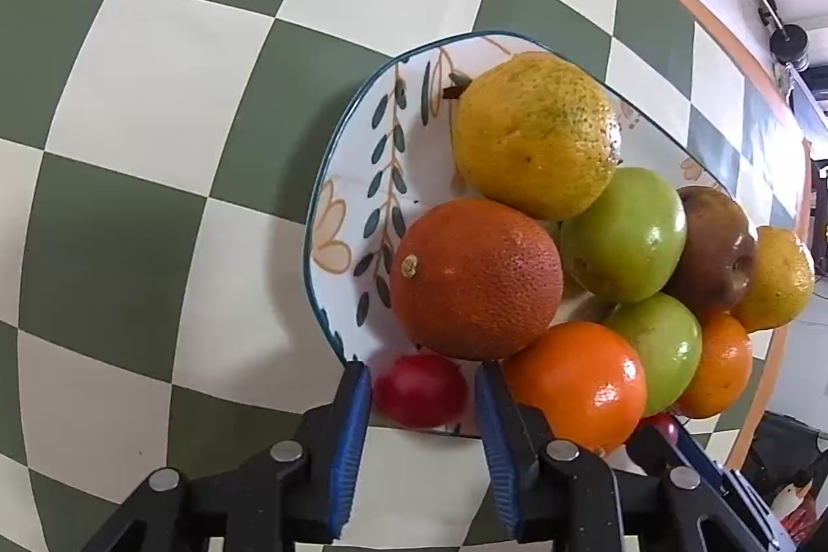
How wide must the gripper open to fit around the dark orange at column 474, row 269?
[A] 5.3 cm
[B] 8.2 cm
[A]
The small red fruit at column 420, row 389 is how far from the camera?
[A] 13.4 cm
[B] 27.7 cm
[A]
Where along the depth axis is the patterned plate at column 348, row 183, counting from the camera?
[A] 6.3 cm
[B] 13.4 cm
[B]
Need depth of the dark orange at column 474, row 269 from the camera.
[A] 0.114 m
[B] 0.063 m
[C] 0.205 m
[A]
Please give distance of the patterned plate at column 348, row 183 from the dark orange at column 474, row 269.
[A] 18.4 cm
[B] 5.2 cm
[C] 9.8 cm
[B]
